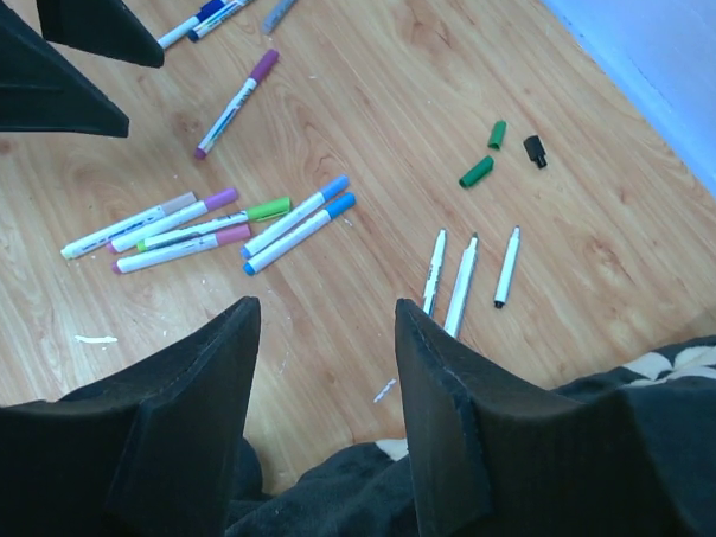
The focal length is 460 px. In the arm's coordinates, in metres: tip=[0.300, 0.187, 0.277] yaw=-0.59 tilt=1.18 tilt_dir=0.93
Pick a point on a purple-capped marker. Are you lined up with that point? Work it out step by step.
Purple-capped marker: pixel (269, 59)
Where the gripper would land if lowered straight down: (301, 366)
Error right in the image ≈ -0.043 m
Error up in the image ≈ 0.305 m
Image right, in the arm's axes = (cos(yaw), sin(yaw)) = (cos(-0.59), sin(-0.59)) = (0.831, -0.556)
Image up, in the arm's axes = (-sin(yaw), cos(yaw)) = (0.556, 0.831)
Move = error right × image right + error up × image up = -0.043 × (0.831, -0.556) + 0.305 × (0.556, 0.831) = (0.134, 0.277) m
Goal = tip + move = (0.300, 0.187) + (0.134, 0.277) = (0.434, 0.464) m
Distance to move = √(0.134² + 0.277²) = 0.308 m
Lined up (within 0.02 m)? 0.308 ≥ 0.02, so no
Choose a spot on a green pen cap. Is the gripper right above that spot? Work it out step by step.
Green pen cap: pixel (272, 210)
Where the gripper would land if lowered straight down: (301, 366)
Error right in the image ≈ -0.032 m
Error up in the image ≈ 0.139 m
Image right, in the arm's axes = (cos(yaw), sin(yaw)) = (cos(-0.59), sin(-0.59)) = (0.831, -0.556)
Image up, in the arm's axes = (-sin(yaw), cos(yaw)) = (0.556, 0.831)
Move = error right × image right + error up × image up = -0.032 × (0.831, -0.556) + 0.139 × (0.556, 0.831) = (0.051, 0.133) m
Goal = tip + move = (0.300, 0.187) + (0.051, 0.133) = (0.351, 0.320) m
Distance to move = √(0.051² + 0.133²) = 0.142 m
Lined up (within 0.02 m)? 0.142 ≥ 0.02, so no
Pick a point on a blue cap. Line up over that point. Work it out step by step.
Blue cap: pixel (345, 202)
Where the gripper would land if lowered straight down: (301, 366)
Error right in the image ≈ 0.037 m
Error up in the image ≈ 0.150 m
Image right, in the arm's axes = (cos(yaw), sin(yaw)) = (cos(-0.59), sin(-0.59)) = (0.831, -0.556)
Image up, in the arm's axes = (-sin(yaw), cos(yaw)) = (0.556, 0.831)
Move = error right × image right + error up × image up = 0.037 × (0.831, -0.556) + 0.150 × (0.556, 0.831) = (0.114, 0.104) m
Goal = tip + move = (0.300, 0.187) + (0.114, 0.104) = (0.414, 0.291) m
Distance to move = √(0.114² + 0.104²) = 0.154 m
Already lined up (within 0.02 m)? 0.154 ≥ 0.02, so no
